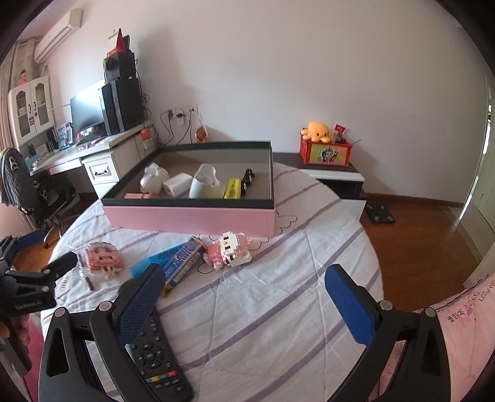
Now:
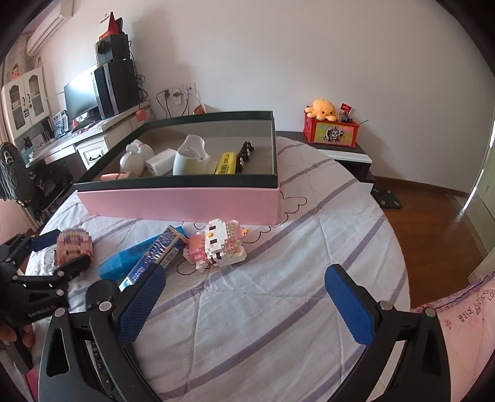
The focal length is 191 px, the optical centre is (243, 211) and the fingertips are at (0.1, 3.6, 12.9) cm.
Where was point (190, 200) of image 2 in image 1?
[204, 218]
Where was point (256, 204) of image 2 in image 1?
[258, 221]
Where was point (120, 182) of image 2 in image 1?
[143, 200]
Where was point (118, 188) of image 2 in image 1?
[141, 205]
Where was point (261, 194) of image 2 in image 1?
[261, 213]
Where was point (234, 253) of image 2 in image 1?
[243, 256]
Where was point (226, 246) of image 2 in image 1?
[237, 251]
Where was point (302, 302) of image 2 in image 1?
[292, 290]
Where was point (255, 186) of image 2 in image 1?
[256, 207]
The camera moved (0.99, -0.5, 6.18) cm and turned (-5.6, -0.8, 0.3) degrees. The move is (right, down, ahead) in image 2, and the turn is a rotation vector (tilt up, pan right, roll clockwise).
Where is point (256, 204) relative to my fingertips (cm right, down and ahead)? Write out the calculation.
In image 1: (258, 221)
Lens distortion: small
Corrected for the turn = (258, 221) rotated by (5.6, 0.8, -0.3) degrees = (261, 202)
Parallax in x = 261 - 256 = 5 px, too small to triangulate
Estimated depth ≈ 18.0 cm
Right of the camera = (x - centre x) × depth / focal length = (256 - 243) × 18.0 / 191 = 1.2 cm
Down from the camera = (y - centre y) × depth / focal length = (204 - 211) × 18.0 / 191 = -0.7 cm
From the fingertips = (right, down, depth) - fingertips = (1.2, -0.7, 18.0) - (0.1, 3.6, 12.9) = (1.1, -4.3, 5.1) cm
Is that point where the fingertips would close? no
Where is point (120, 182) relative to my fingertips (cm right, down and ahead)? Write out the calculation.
In image 1: (143, 200)
Lens distortion: too large to triangulate
Estimated depth ≈ 18.3 cm
Right of the camera ≈ -14.0 cm
Down from the camera ≈ -3.3 cm
From the fingertips = (right, down, depth) - fingertips = (-14.0, -3.3, 18.3) - (0.1, 3.6, 12.9) = (-14.1, -6.9, 5.4) cm
Is that point where the fingertips would close? no
